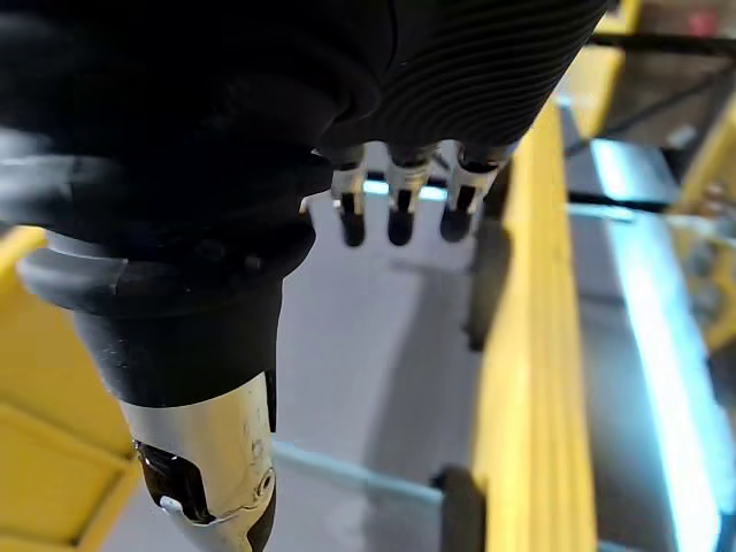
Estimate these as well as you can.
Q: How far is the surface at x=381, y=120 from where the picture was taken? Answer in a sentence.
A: The camera is 9.3 cm from the surface at x=381, y=120.
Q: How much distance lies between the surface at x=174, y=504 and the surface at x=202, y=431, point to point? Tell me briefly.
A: Estimated: 2.3 cm.
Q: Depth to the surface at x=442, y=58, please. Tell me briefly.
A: About 7.3 cm.
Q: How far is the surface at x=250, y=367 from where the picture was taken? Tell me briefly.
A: Depth: 7.2 cm.
